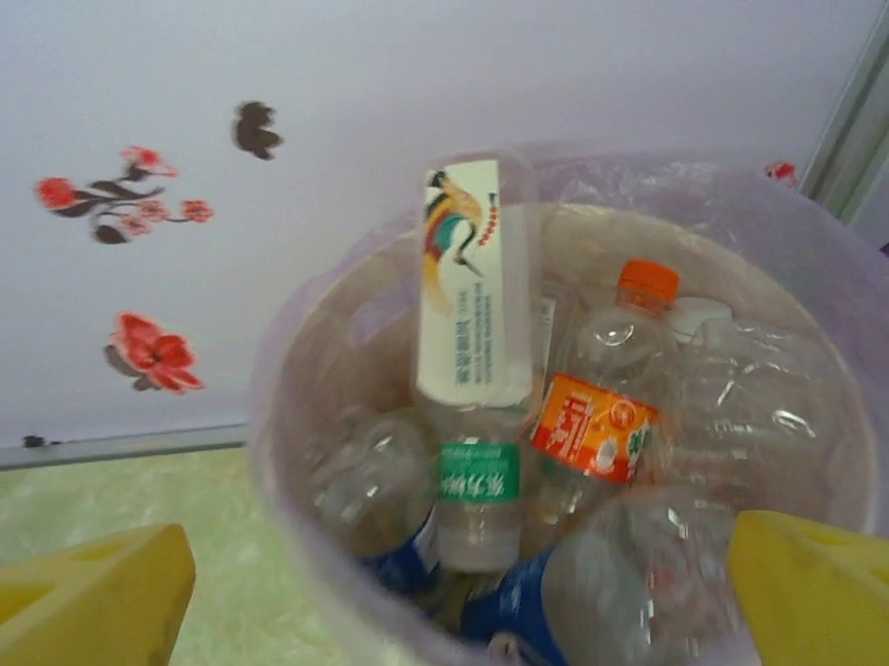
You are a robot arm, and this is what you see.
quick check: the orange cap left or right of the tool tip
(A) left (B) right
Answer:
(B) right
quick check: the bin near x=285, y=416 left or right of the tool tip
(A) right (B) left
Answer:
(B) left
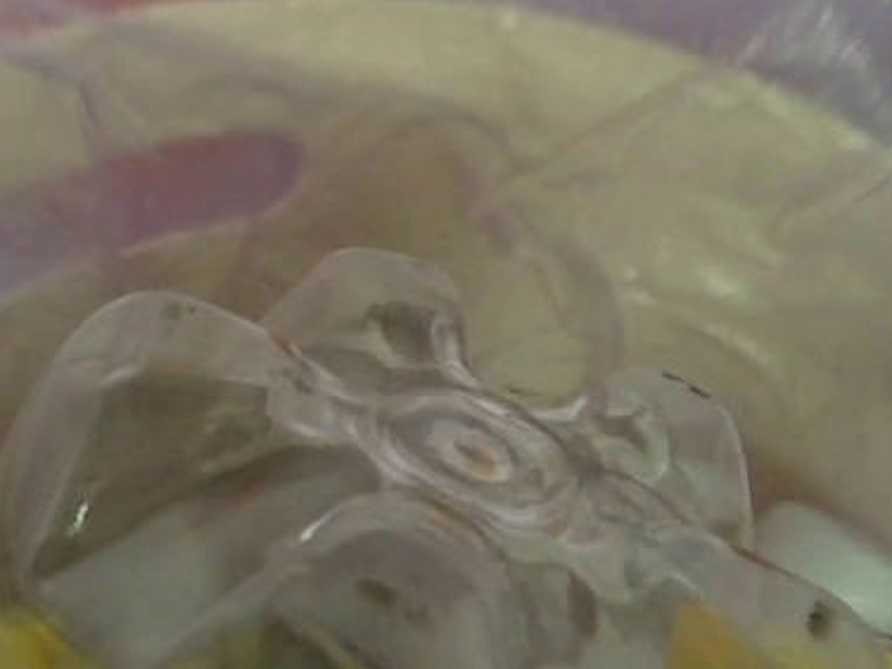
quick check: the pink bag near x=577, y=29 left or right of the tool tip
(A) left (B) right
Answer:
(B) right
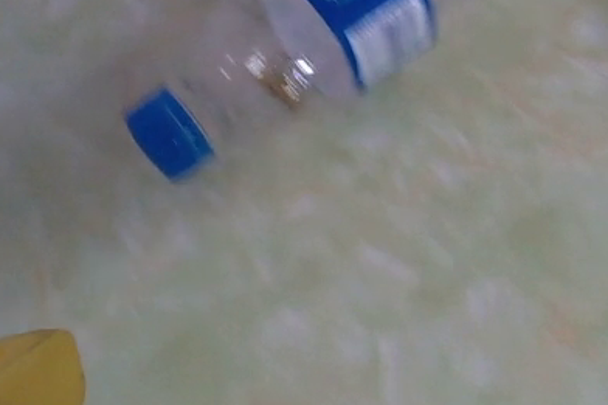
quick check: the blue-label bottle near x=331, y=42 left or right of the tool tip
(A) right (B) left
Answer:
(B) left
